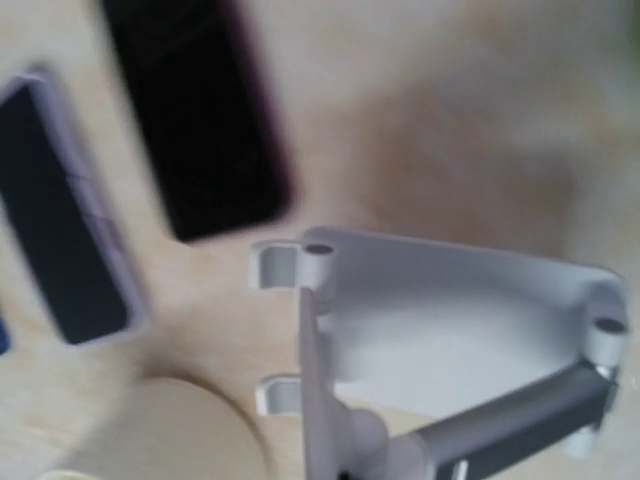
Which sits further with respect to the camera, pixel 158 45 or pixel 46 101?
pixel 46 101

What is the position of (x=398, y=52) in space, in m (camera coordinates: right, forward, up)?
(0.032, 0.190, 0.073)

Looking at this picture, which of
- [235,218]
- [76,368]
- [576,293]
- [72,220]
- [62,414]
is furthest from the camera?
[62,414]

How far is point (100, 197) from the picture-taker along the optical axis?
256 mm

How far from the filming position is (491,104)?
0.184 metres

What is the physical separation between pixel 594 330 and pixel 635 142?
0.340ft

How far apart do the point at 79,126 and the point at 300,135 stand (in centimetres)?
12.5

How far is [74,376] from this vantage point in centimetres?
30.9

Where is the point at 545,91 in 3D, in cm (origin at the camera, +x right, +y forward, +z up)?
(8.5, 17.6, 5.5)

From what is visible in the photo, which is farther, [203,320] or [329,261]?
[203,320]

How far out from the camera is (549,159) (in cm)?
18.2

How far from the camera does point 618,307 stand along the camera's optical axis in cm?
11.5

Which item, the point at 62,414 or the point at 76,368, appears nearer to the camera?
the point at 76,368

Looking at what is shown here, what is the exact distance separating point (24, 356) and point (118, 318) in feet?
0.395

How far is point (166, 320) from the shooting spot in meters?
0.267

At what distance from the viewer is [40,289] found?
0.922 ft

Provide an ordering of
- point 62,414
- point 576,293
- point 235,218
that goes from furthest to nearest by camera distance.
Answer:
point 62,414 → point 235,218 → point 576,293

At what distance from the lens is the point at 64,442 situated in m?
0.335

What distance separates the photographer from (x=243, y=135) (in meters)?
0.216

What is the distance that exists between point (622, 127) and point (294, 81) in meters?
0.130

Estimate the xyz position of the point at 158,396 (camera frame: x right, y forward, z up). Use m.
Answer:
(-0.083, 0.257, -0.082)

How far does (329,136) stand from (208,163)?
0.189 feet

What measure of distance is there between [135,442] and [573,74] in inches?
9.59
